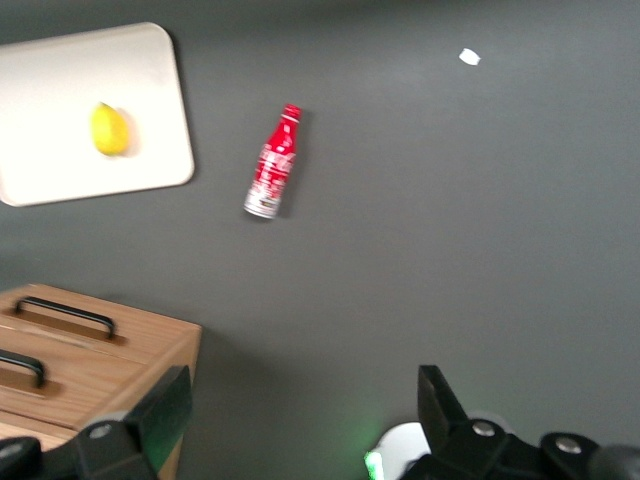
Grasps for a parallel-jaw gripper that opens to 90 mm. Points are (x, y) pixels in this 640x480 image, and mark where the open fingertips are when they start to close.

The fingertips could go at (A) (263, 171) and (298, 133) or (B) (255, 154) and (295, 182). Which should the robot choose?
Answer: B

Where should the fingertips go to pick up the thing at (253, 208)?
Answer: [[257, 155], [297, 169]]

